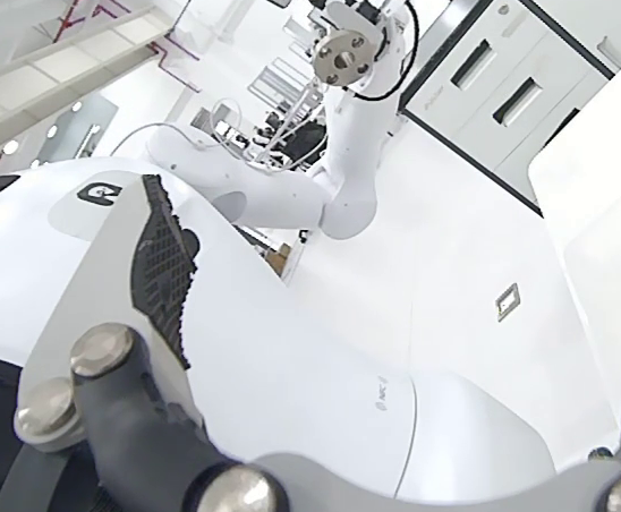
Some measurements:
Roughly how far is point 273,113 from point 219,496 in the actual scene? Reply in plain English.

Just about 229.4 inches.

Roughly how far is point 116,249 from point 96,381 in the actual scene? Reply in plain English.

Just about 1.2 inches.

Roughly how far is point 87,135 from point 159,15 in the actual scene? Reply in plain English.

Just about 60.4 inches.

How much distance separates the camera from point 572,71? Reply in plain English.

40.2 inches.

